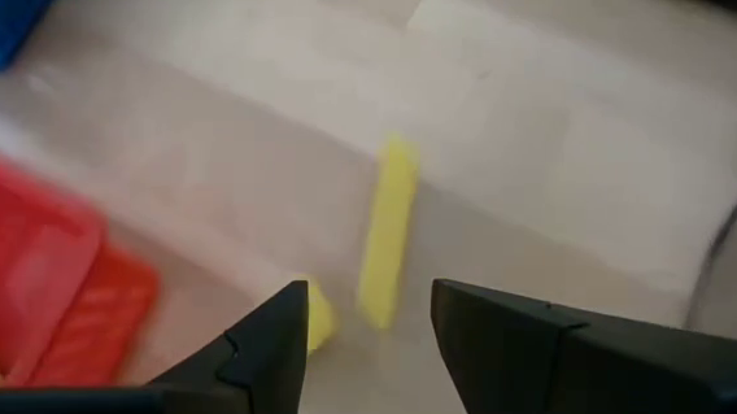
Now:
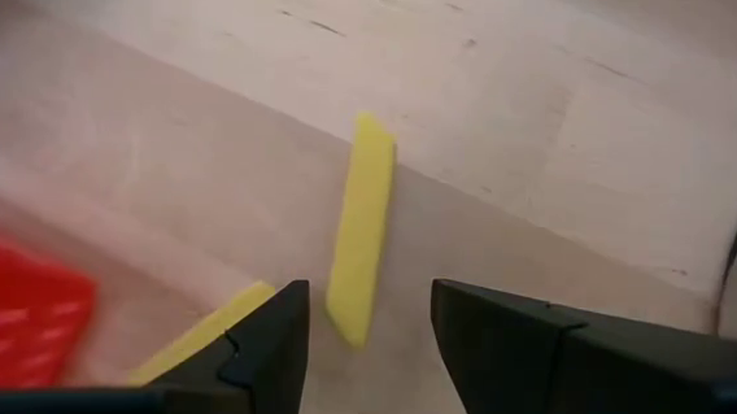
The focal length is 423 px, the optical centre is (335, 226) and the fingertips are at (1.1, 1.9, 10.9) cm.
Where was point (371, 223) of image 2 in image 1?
[395, 229]
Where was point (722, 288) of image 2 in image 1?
[699, 288]
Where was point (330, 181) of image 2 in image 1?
[359, 191]
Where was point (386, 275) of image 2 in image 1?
[407, 272]
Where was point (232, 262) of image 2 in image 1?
[274, 258]
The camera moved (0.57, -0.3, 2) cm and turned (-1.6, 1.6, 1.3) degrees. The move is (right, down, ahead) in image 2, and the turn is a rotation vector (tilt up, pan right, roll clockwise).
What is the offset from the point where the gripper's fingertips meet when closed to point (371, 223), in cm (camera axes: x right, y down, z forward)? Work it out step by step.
Match in image 1: (395, 229)
Lens distortion: small
Without the rotation = (395, 229) rotated by (1.6, -1.6, -1.3) degrees = (383, 216)
Parallax in x = 383 − 371 = 12 px
Pixels from centre = 383 − 335 = 48 px
Depth = (focal length × move right − pixels from centre × move ahead) ÷ parallax = (423 × 0.57 − 48 × 2) ÷ 12 = (241.11 − 96) ÷ 12 = 145.11 ÷ 12 = 12.1 cm
Right of the camera = (x − centre x) × depth ÷ focal length = (371 − 335) × 12.1 ÷ 423 = 1.0 cm
Down from the camera = (y − centre y) × depth ÷ focal length = (223 − 226) × 12.1 ÷ 423 = -0.1 cm
From the fingertips = (right, down, depth) − fingertips = (1.0, -0.1, 12.1) − (1.1, 1.9, 10.9) = (-0.1, -2.0, 1.2) cm
If I closed now, would that point be between the fingertips? no
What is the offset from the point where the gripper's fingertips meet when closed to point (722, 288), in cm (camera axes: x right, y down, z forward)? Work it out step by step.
Match in image 1: (699, 288)
Lens distortion: small
Without the rotation = (699, 288) rotated by (1.6, -1.6, -1.3) degrees = (679, 267)
Parallax in x = 679 − 722 = -43 px
Pixels from centre = 679 − 335 = 344 px
Depth = (focal length × move right − pixels from centre × move ahead) ÷ parallax = (423 × 0.57 − 344 × 2) ÷ (-43) = (241.11 − 688) ÷ (-43) = -446.89 ÷ (-43) = 10.4 cm
Right of the camera = (x − centre x) × depth ÷ focal length = (722 − 335) × 10.4 ÷ 423 = 9.5 cm
Down from the camera = (y − centre y) × depth ÷ focal length = (288 − 226) × 10.4 ÷ 423 = 1.5 cm
From the fingertips = (right, down, depth) − fingertips = (9.5, 1.5, 10.4) − (1.1, 1.9, 10.9) = (8.4, -0.4, -0.5) cm
If I closed now, would that point be between the fingertips? no
